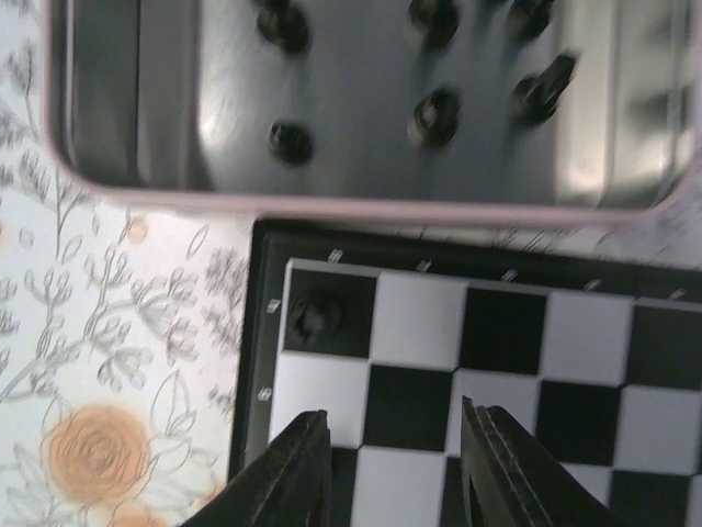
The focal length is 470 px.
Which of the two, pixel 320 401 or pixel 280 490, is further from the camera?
pixel 320 401

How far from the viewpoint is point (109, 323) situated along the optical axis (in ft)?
0.628

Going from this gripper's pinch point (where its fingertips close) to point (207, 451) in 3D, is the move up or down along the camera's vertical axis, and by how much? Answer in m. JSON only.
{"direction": "down", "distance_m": 0.040}

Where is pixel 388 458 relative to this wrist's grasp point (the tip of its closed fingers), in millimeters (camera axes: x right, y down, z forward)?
(3, 37, 77)

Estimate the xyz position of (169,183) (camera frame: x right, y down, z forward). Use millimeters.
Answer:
(-68, -30, 184)

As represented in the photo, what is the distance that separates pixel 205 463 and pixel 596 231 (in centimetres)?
18.2

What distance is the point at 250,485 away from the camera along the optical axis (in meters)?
0.065

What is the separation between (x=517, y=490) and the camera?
64 mm

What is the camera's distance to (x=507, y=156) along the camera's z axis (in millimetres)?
178

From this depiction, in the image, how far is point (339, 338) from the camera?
0.171 metres

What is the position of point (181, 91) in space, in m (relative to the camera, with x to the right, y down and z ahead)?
(-0.063, -0.064, 0.183)

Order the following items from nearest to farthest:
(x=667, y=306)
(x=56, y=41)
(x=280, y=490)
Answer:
(x=280, y=490), (x=56, y=41), (x=667, y=306)

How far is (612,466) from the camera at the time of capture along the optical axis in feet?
0.548

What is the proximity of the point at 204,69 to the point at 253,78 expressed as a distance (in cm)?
1.9

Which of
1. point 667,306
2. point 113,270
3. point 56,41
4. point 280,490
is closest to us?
point 280,490

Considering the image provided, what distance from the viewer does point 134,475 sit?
0.192m

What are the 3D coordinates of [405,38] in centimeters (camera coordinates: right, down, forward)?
(2.1, -8.5, 17.8)

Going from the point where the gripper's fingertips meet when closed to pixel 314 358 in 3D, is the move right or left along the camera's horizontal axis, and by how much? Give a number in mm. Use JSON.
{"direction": "left", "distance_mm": 24}

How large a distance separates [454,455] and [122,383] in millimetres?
131

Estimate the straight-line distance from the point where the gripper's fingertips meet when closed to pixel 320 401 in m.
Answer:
0.081

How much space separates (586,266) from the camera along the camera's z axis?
166 millimetres

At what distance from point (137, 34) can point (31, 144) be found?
58 mm

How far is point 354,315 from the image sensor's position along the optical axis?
17.0cm

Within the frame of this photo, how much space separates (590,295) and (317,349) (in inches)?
4.03

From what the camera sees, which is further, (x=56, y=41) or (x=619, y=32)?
(x=619, y=32)

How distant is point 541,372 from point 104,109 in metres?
0.178
